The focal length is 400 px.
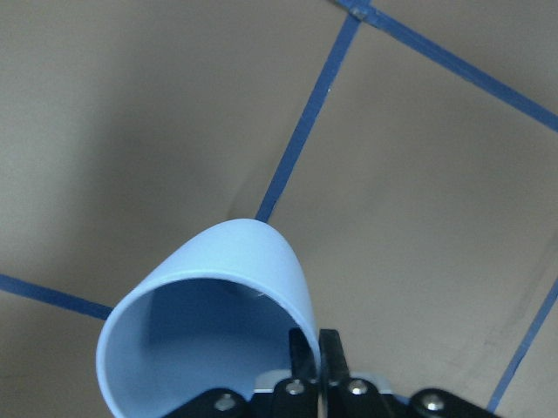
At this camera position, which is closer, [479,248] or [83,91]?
[83,91]

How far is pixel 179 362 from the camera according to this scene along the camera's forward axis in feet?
0.581

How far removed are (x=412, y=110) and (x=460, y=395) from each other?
0.232 meters

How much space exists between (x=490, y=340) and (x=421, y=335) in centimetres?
6.1

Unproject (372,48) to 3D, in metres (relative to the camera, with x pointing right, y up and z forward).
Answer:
(0.057, 0.102, 0.254)

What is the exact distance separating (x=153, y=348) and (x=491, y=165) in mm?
251

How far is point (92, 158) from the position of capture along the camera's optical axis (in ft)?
0.786

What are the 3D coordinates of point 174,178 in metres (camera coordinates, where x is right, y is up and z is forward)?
(-0.066, 0.020, 0.251)

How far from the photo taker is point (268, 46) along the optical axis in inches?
9.58

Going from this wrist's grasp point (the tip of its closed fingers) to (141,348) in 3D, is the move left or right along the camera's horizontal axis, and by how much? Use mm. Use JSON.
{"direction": "left", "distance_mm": 68}

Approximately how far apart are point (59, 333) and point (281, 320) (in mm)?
151

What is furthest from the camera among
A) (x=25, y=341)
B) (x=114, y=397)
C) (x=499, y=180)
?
(x=499, y=180)

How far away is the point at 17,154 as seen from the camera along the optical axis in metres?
0.232

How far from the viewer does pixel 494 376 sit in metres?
0.330

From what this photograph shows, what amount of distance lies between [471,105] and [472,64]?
1.04 inches

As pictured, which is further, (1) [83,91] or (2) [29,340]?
(2) [29,340]

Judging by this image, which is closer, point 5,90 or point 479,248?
point 5,90

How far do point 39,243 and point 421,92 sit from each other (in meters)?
0.259

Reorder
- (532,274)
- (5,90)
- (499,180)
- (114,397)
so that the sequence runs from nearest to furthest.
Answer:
(114,397)
(5,90)
(499,180)
(532,274)

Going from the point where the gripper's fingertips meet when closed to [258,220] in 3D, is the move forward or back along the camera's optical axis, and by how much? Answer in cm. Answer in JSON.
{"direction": "forward", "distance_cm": 10.1}

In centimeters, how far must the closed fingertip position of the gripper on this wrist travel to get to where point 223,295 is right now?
8.7

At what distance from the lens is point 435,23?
0.258 m

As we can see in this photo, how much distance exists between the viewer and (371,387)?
114mm

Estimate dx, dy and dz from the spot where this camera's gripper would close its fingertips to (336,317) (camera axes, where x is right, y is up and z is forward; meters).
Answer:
(0.028, -0.020, 0.132)

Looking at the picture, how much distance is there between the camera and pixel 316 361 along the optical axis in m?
0.136

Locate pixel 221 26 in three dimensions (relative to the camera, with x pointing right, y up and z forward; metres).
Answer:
(-0.035, 0.108, 0.236)

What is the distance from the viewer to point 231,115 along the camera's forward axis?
0.815ft
